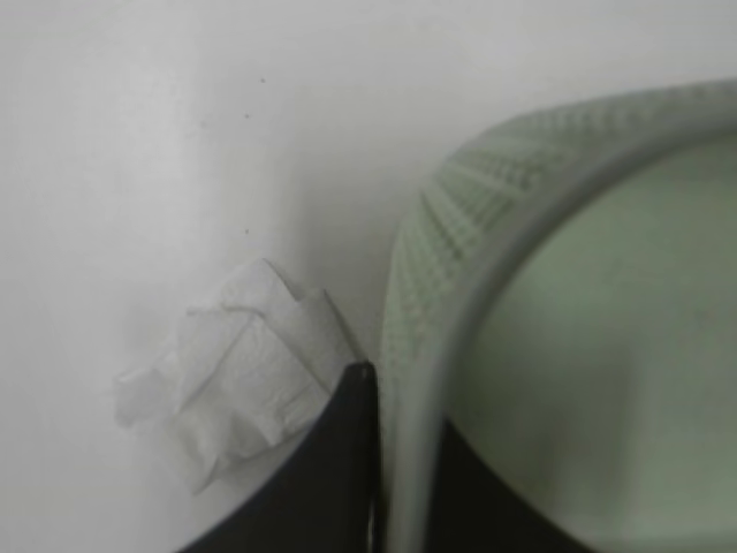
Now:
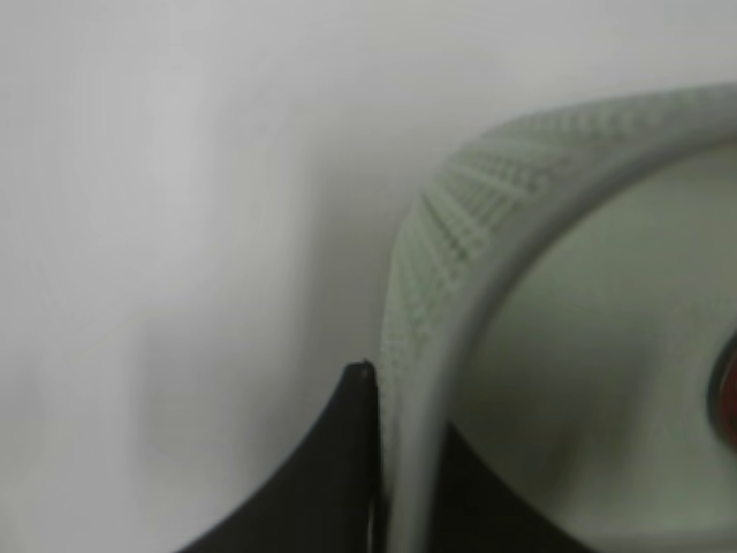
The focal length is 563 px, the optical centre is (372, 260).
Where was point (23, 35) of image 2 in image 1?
out of view
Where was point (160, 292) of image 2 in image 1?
out of view
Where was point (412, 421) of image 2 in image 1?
on the gripper
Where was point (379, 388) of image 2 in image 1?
on the gripper
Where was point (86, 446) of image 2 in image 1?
out of view
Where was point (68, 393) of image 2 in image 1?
out of view
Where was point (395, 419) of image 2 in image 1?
on the gripper
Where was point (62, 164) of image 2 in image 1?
out of view
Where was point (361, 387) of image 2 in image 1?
on the gripper
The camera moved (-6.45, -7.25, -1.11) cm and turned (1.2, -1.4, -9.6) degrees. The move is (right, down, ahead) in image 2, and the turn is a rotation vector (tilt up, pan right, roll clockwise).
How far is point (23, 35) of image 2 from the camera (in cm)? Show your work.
Match in image 1: out of view, so can't triangulate
Depth by eye ≈ 14.7 cm
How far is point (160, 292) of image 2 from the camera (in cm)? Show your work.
Match in image 1: out of view, so can't triangulate
Depth by eye ≈ 16.6 cm
